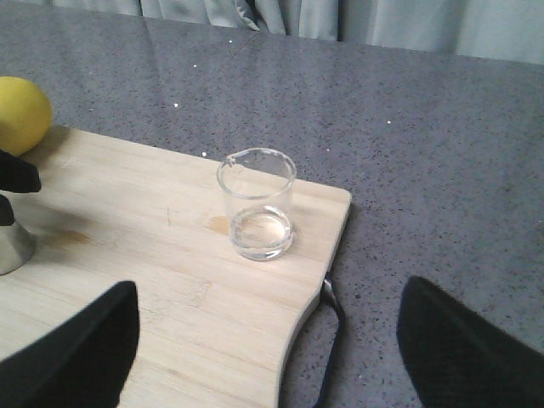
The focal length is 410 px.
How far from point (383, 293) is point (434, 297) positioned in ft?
0.60

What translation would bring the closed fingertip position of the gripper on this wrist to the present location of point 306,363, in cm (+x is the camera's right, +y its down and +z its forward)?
(1.7, 6.5, 12.4)

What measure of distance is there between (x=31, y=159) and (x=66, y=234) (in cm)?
10.8

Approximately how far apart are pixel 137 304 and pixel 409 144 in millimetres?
354

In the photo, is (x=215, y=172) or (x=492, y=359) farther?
(x=215, y=172)

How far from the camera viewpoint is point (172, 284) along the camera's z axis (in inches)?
10.37

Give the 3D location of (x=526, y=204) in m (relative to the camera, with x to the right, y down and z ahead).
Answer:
(0.202, 0.008, 0.338)

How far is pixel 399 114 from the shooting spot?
445 millimetres

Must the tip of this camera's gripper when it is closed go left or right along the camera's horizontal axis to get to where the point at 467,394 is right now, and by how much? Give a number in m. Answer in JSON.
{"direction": "right", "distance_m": 0.033}

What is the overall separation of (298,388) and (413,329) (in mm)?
153

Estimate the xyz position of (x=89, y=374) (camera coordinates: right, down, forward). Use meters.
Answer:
(-0.034, 0.033, 0.077)

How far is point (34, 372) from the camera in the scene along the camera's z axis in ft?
0.23

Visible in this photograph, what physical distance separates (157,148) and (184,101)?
11.8 centimetres

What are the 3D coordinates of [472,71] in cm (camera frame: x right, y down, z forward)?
(24.1, -15.1, 51.3)

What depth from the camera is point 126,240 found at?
0.29 metres

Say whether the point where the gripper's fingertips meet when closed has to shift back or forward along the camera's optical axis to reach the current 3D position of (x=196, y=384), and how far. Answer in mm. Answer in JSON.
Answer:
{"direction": "forward", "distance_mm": 98}

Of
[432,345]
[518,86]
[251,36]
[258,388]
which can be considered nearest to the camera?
[432,345]

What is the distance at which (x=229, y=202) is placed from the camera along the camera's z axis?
0.25m

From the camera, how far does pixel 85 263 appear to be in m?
0.28

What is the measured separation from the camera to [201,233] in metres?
0.30

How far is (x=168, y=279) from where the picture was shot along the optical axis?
266 mm

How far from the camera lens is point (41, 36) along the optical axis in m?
0.62

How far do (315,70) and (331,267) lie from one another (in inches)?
12.27

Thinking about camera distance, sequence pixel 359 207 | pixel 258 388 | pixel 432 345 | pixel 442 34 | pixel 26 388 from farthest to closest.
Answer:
pixel 442 34
pixel 359 207
pixel 258 388
pixel 432 345
pixel 26 388

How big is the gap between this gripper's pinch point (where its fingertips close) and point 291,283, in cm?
14.7

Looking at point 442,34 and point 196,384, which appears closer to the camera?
point 196,384

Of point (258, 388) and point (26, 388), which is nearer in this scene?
point (26, 388)
